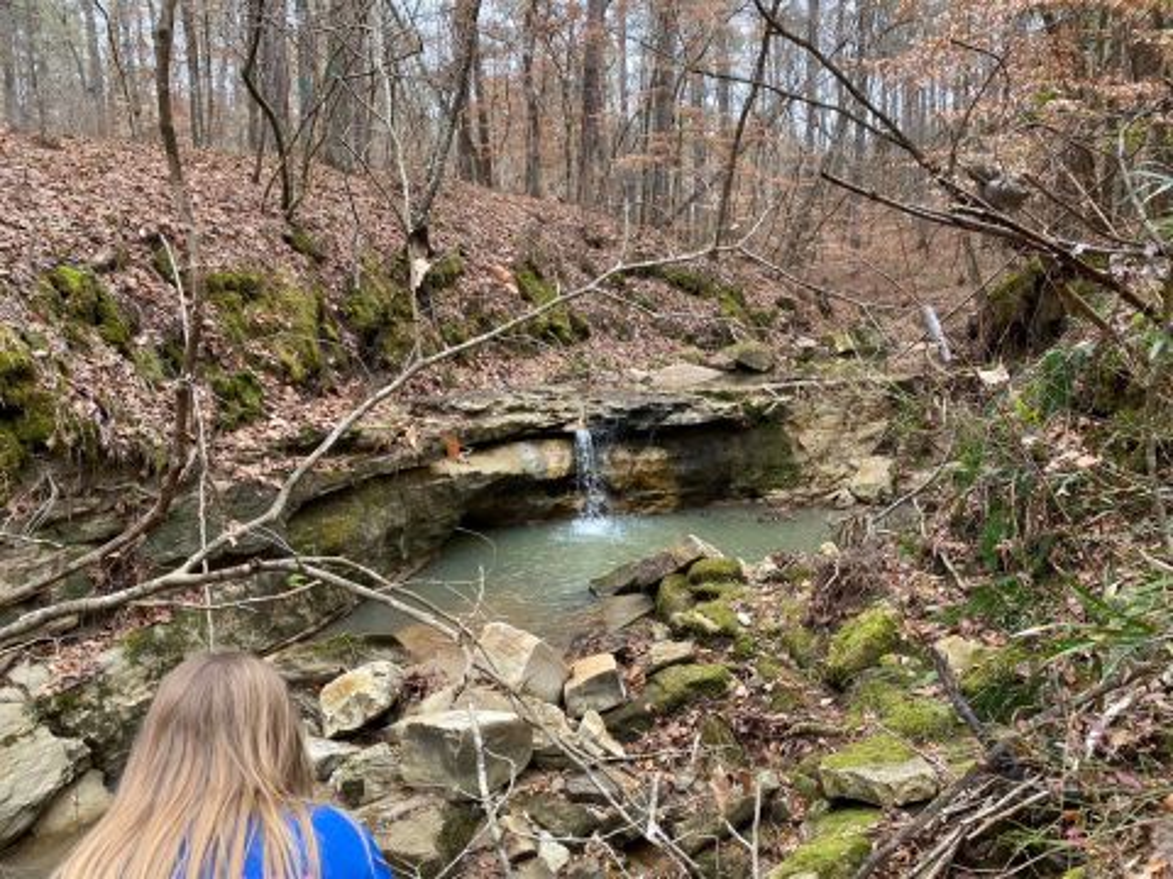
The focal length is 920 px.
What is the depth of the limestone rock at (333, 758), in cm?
539.5
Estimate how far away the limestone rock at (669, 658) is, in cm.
629.9
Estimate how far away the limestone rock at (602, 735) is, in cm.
546.1
